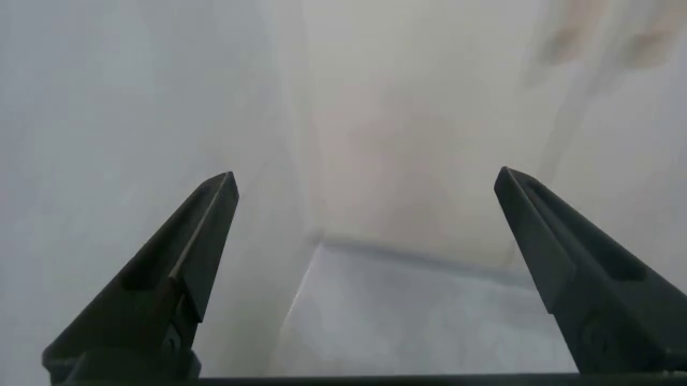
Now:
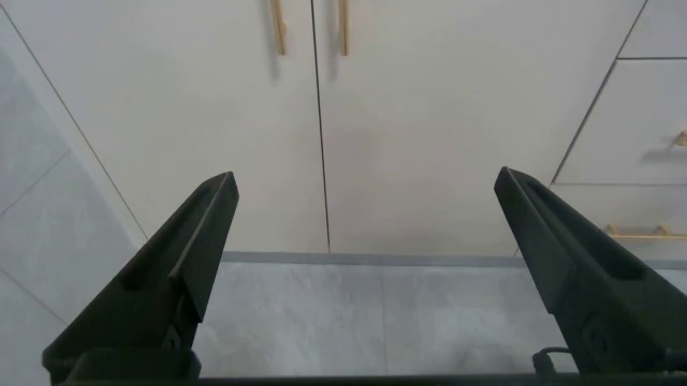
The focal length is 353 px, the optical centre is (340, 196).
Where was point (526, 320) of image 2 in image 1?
out of view
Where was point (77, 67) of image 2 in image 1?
[349, 60]
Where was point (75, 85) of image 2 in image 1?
[338, 76]
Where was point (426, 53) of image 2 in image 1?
out of view
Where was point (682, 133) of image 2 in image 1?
out of view
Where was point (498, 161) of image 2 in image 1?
out of view
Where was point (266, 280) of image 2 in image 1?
[428, 284]
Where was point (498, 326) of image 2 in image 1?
out of view
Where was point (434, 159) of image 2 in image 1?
out of view
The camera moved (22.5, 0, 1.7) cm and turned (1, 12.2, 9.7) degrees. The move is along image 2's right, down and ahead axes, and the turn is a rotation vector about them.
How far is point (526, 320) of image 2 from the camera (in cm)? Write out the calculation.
Same point in image 1: out of view, so can't triangulate
Depth: about 72.2 cm
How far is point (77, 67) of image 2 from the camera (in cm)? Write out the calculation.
Same point in image 1: (349, 60)
Lens distortion: small
Without the rotation = (349, 60) rotated by (-1, -12.2, -9.7) degrees = (250, 71)
Shift in x = 250 - 77 = 173 px
Pixels from centre = 250 - 340 = -90 px
Depth = (focal length * move right - pixels from centre * move ahead) / shift = (353 * 22.5 - (-90) * 1.7) / 173 = (7942.5 - (-153)) / 173 = 8095.5 / 173 = 46.8 cm
